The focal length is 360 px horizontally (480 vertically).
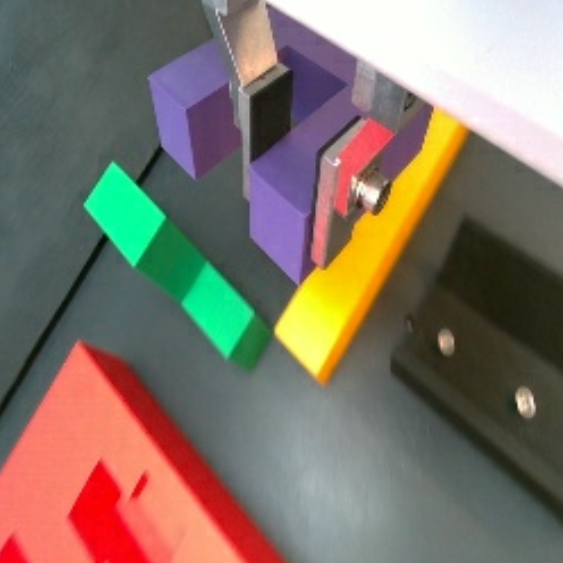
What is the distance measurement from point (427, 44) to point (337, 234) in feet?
0.239

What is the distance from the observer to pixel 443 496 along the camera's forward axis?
8.84 inches

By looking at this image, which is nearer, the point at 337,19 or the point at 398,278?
the point at 337,19

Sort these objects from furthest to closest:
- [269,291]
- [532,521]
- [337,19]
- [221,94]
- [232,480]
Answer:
1. [269,291]
2. [232,480]
3. [532,521]
4. [221,94]
5. [337,19]

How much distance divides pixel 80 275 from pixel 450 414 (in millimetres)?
340

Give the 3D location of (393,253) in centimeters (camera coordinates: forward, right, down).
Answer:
(25.3, 7.9, -1.5)

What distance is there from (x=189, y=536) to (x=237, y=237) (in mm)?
179

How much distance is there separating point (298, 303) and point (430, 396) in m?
0.092

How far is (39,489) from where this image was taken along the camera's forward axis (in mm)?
238

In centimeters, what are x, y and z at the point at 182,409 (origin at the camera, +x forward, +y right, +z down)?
(28.4, -8.0, 7.8)

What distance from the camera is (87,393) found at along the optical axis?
0.248 m

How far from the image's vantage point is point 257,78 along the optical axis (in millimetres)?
139

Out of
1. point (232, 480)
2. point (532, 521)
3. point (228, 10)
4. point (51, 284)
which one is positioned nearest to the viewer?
point (228, 10)

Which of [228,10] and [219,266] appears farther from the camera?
[219,266]

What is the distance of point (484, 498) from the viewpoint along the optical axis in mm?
219

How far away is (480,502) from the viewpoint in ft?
0.718

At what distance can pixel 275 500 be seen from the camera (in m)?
0.249

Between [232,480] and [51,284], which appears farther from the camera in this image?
[51,284]

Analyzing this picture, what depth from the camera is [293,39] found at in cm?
20.1

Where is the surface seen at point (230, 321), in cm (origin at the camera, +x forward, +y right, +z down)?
(24.4, -3.5, 2.0)

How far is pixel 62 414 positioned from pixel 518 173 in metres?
0.358

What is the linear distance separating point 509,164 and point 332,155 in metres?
0.218

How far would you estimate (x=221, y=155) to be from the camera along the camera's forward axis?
0.643 feet
